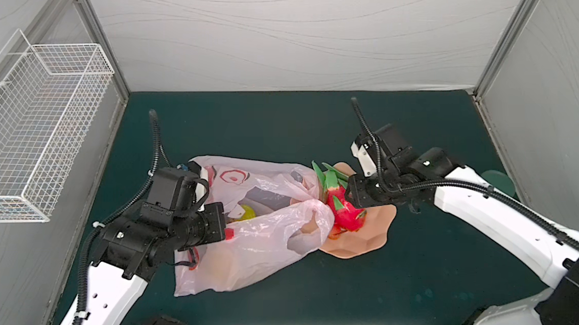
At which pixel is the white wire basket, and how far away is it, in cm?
(32, 112), 75.9 cm
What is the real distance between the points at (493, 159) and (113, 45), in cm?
117.9
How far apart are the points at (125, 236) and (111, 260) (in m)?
0.032
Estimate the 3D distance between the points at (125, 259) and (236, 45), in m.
0.781
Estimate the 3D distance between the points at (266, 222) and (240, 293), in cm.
19.5
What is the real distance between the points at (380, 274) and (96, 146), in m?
0.892
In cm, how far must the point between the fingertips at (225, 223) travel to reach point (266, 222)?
8.9
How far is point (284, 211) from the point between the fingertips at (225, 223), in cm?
12.5
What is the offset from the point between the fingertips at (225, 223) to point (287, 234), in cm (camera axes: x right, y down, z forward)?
12.4, 1.0, -4.1
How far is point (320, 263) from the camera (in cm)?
88.4
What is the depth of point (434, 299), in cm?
83.5
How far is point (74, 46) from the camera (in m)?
0.775
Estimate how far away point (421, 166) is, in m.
0.579
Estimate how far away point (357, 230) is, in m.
0.910
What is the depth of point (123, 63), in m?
1.192
